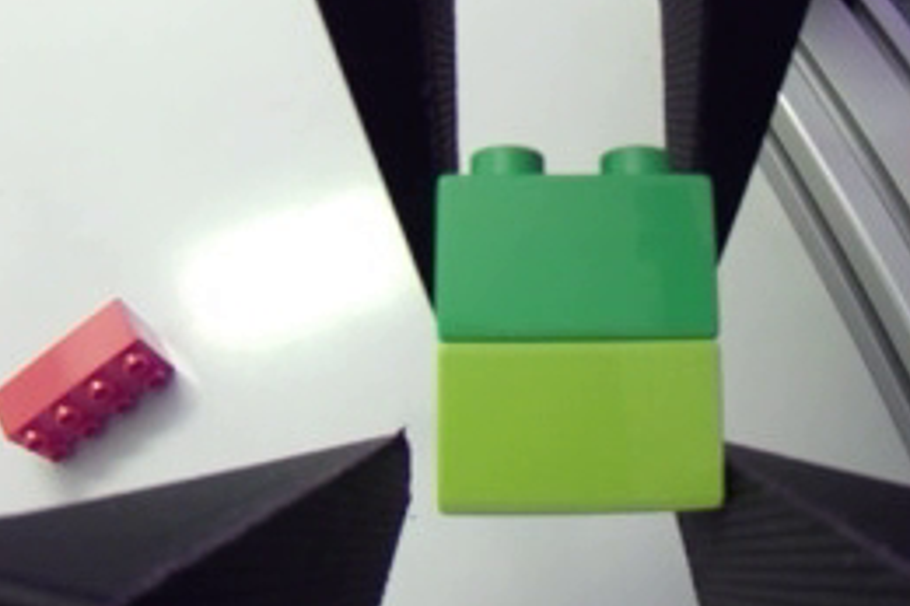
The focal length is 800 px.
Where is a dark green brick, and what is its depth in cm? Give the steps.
Pixel: (572, 253)
Opposite edges: (439, 245), (712, 245)
Size in the image = 712 - 439 = 273 px
Actual size ~ 3.1 cm
Depth = focal length * actual size / size in the image = 800 * 3.1 / 273 = 9.1 cm
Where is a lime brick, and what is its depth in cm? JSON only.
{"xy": [572, 432], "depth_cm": 8.7}
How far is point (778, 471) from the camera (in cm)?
9.6
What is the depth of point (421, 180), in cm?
10.0
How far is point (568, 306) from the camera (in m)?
0.088
